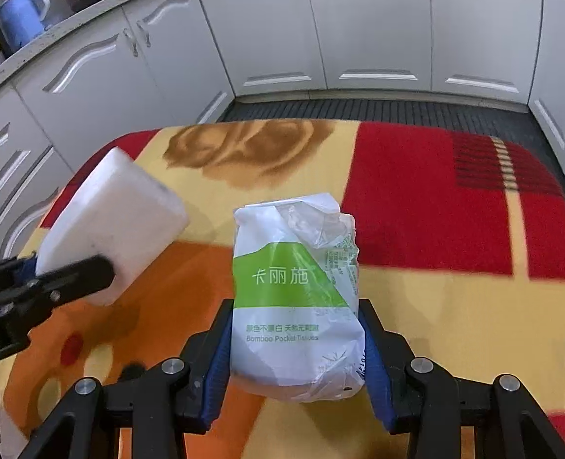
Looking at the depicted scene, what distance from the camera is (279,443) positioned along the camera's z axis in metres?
0.128

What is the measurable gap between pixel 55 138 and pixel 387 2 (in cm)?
114.3

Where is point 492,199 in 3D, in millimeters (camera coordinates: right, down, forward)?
(152, -22, 183)

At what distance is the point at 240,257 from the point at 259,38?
1.280m

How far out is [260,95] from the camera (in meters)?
1.351

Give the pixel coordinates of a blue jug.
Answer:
(24, 12)

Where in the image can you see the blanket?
[436, 300]

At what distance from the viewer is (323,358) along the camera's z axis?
91 millimetres

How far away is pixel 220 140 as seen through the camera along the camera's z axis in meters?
0.310

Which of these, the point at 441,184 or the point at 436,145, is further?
the point at 436,145

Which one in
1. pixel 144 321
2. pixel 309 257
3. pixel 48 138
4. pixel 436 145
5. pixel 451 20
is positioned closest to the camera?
pixel 309 257

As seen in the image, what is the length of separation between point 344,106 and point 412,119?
11.82 inches

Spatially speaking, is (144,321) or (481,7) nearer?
(144,321)

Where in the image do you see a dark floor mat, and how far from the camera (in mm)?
[377,108], 1156 mm

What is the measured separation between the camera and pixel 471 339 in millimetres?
134

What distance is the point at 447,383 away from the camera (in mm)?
64

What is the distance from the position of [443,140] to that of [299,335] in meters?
0.223

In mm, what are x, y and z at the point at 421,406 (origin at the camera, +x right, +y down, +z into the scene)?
(34, 44, 60)

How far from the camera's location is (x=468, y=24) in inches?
30.50

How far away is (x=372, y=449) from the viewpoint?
0.378 ft
